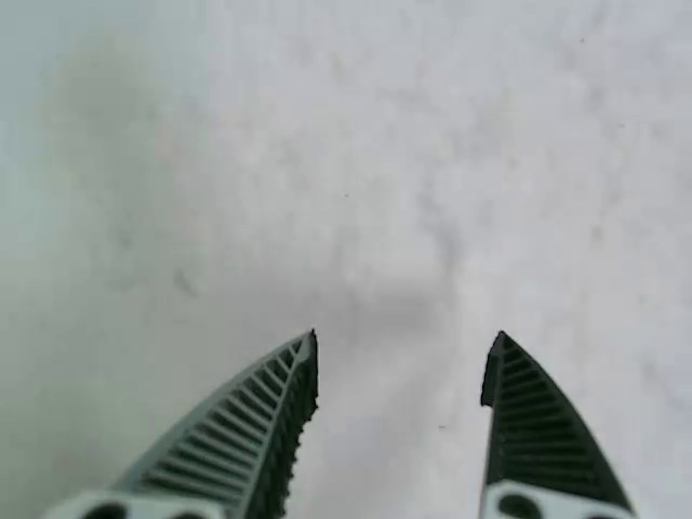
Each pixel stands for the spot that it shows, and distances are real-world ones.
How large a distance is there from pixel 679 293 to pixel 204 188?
0.430ft

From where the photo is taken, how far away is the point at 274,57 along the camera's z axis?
0.136 metres

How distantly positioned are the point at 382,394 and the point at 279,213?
0.059 metres

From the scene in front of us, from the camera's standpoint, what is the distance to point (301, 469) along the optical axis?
0.145 m

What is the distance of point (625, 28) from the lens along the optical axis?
123 millimetres

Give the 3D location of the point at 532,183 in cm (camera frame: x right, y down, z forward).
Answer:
(5.2, -1.9, 13.0)

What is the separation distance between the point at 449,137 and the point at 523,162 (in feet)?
0.067

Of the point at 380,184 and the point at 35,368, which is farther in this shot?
the point at 35,368

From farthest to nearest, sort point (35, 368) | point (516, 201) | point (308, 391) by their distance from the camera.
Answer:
point (35, 368) → point (516, 201) → point (308, 391)

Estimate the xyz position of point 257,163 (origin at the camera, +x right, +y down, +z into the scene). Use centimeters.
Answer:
(-2.2, -2.6, 14.0)

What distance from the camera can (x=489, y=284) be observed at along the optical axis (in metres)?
0.133

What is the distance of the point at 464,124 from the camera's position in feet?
0.429

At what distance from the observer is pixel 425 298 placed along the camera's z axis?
136 millimetres

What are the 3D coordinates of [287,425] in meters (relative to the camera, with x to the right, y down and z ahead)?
(-0.009, 0.033, 0.095)

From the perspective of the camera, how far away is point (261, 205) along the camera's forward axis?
0.141 m

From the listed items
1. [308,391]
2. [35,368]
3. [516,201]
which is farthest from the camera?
[35,368]

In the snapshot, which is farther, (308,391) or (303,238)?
(303,238)

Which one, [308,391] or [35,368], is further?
[35,368]

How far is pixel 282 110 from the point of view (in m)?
0.137

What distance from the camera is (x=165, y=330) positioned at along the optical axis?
15.0 centimetres

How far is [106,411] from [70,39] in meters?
0.114

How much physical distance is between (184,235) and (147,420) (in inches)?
2.32

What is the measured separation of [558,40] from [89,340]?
15.9cm
